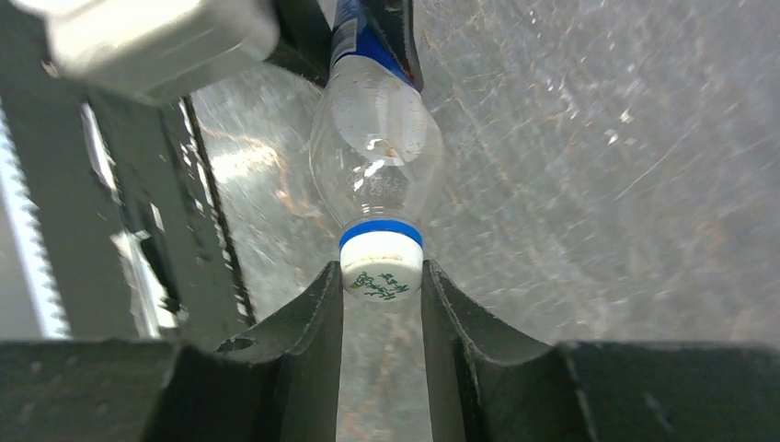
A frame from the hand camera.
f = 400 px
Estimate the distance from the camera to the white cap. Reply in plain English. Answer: 0.129m.
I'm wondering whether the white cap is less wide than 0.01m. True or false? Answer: false
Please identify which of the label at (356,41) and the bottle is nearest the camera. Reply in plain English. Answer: The bottle is closer.
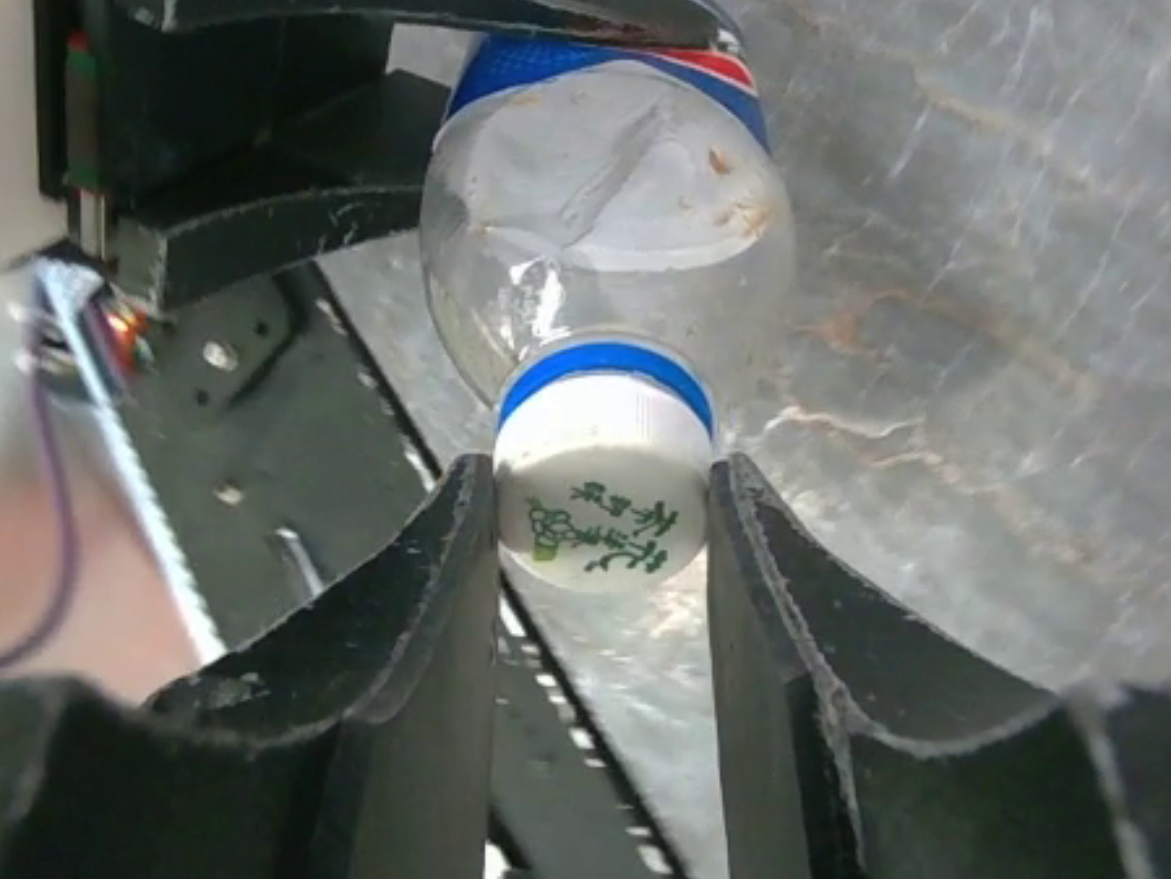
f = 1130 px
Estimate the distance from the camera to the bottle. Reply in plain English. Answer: 0.190m.
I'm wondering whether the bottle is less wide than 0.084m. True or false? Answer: true
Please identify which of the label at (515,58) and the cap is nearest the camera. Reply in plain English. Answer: The cap is closer.
